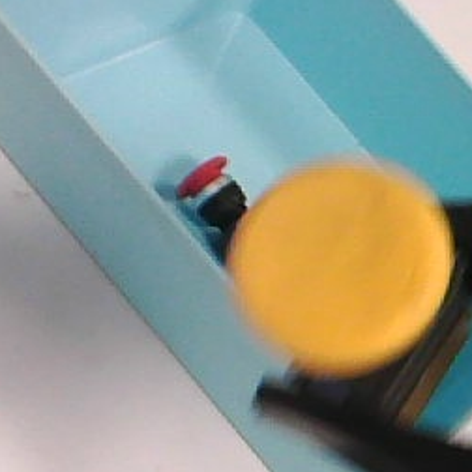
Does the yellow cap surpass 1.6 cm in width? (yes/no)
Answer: yes
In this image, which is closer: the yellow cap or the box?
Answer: yellow cap
